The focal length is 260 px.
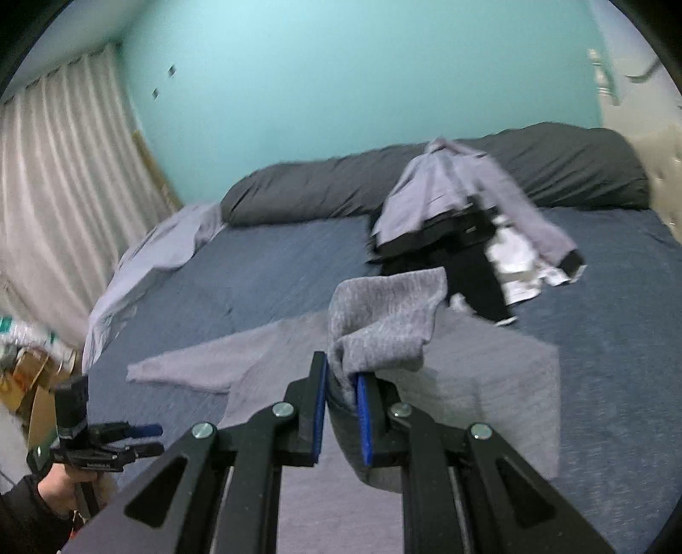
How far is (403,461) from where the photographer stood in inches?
2.54

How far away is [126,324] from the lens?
33.69 inches

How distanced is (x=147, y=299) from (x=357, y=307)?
124.9 cm

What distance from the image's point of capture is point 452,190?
41.7cm

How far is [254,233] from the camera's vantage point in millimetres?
1106

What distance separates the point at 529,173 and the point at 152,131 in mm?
2416

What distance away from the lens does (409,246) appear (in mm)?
469

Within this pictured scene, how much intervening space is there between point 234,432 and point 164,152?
2.29 metres

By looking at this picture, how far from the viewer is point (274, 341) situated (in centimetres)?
51.6

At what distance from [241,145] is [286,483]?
156.3 cm

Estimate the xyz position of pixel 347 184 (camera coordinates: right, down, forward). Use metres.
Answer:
(0.025, -0.374, 0.866)

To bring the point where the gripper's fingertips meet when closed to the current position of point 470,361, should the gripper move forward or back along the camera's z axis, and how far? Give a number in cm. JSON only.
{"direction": "forward", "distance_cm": 21.2}

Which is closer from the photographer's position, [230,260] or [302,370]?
[302,370]

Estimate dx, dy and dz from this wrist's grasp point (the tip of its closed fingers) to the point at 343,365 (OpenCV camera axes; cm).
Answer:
(0.0, -0.6, -2.3)

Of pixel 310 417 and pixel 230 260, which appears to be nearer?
pixel 310 417

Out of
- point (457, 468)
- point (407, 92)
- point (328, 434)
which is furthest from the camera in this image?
point (407, 92)

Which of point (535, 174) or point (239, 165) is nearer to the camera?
point (535, 174)

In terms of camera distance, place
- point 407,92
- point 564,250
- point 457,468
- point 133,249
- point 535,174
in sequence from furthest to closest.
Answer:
point 133,249, point 407,92, point 535,174, point 564,250, point 457,468

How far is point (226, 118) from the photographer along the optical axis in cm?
117.6

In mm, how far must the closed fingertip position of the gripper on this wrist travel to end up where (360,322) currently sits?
27

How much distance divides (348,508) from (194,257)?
4.155ft

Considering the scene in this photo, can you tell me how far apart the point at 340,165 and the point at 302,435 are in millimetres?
1017

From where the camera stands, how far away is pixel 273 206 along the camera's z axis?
3.349ft

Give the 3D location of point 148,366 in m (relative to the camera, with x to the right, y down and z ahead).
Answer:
(-0.536, 0.210, 0.570)

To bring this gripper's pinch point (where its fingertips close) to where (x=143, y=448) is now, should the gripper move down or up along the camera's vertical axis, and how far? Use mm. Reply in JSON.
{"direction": "down", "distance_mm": 160}

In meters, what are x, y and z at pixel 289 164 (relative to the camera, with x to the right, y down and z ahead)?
(-0.243, -0.607, 1.135)

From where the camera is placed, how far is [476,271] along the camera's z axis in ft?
1.37
